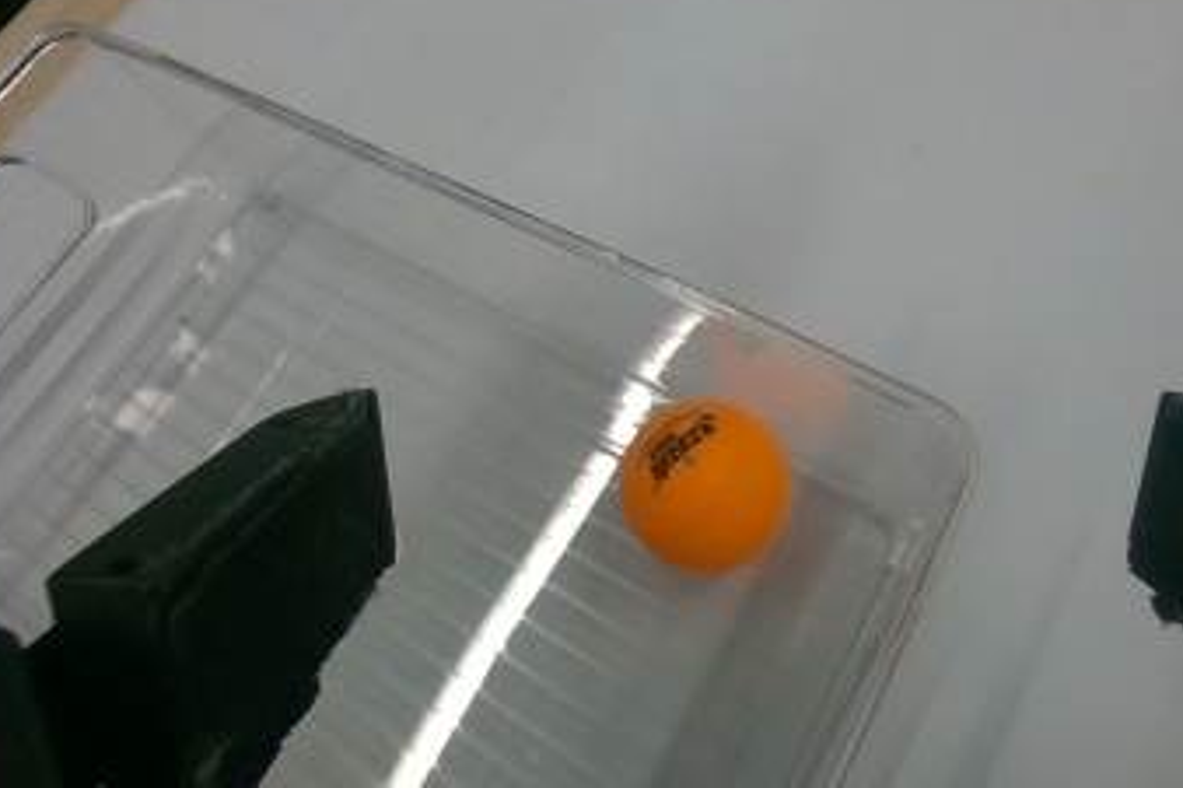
From the image, the width of the ball at pixel (x=705, y=485) is estimated at 1.6in.
The estimated depth of the ball at pixel (x=705, y=485) from the camera is 6.5in.
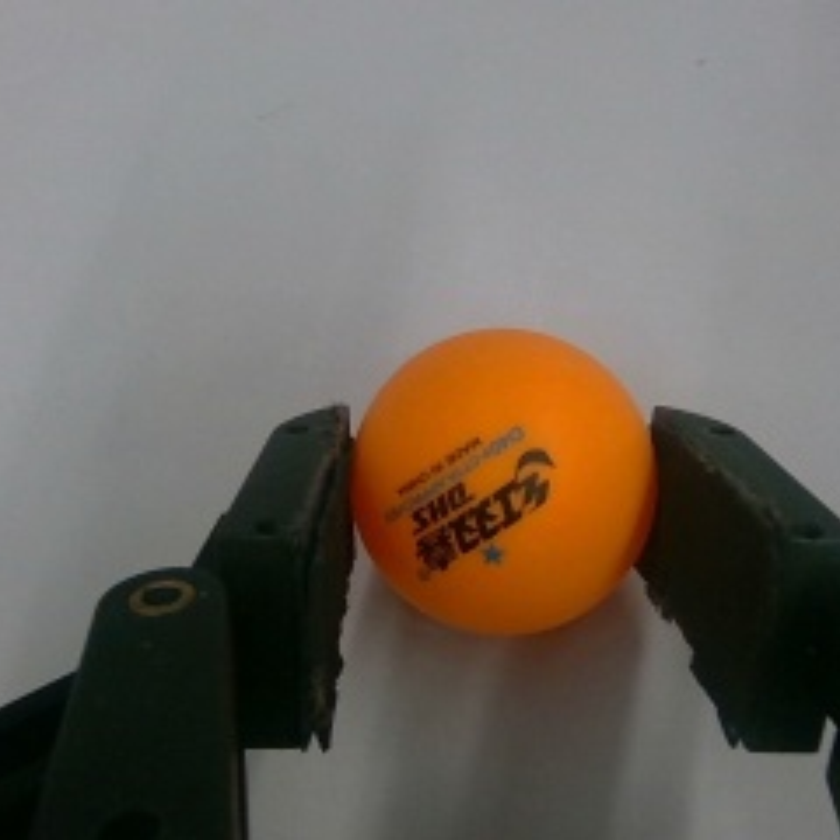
From the image, the width of the orange ball at pixel (x=505, y=477) is estimated at 1.3in.
The estimated depth of the orange ball at pixel (x=505, y=477) from the camera is 3.0in.
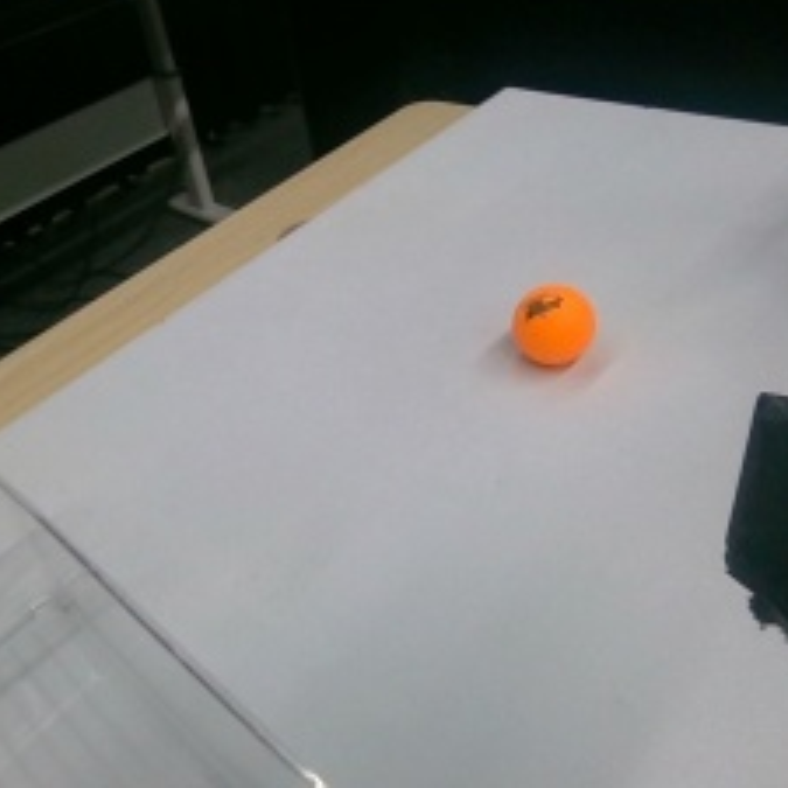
The estimated depth of the ball at pixel (x=555, y=320) from the camera is 14.6in.
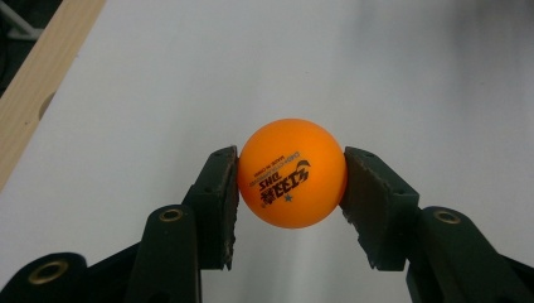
The estimated depth of the orange ping-pong ball at pixel (x=291, y=173) from the camera is 3.0in.
